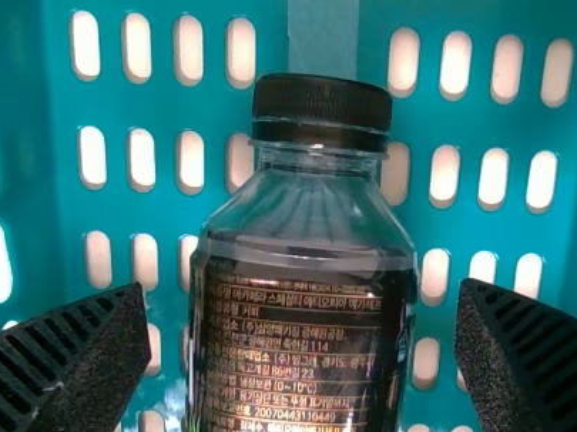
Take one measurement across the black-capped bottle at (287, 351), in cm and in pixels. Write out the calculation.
Physical size ≈ 6.1 cm
Edge pixels: (189, 346), (407, 359)
Apparent size = √((407 − 189)² + (359 − 346)²) = 218 px
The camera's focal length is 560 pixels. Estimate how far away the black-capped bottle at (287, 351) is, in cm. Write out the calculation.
Distance from the camera = focal length × physical size / apparent size = 560 × 6.1 / 218 = 15.7 cm
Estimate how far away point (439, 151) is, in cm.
20.0
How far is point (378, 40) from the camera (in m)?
0.189
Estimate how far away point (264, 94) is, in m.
0.148
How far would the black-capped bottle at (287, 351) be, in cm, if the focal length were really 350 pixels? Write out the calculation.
Distance from the camera = focal length × physical size / apparent size = 350 × 6.1 / 218 = 9.8 cm
